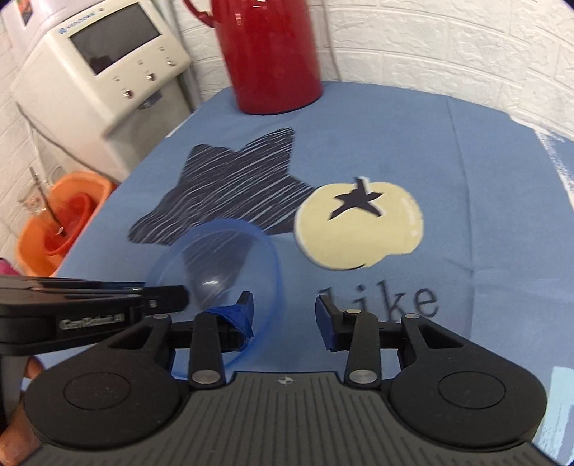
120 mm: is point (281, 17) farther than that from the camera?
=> yes
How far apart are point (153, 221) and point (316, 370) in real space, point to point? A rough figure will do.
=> 220 mm
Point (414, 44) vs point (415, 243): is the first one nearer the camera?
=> no
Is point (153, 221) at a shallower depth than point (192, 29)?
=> yes
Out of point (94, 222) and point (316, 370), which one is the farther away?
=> point (94, 222)
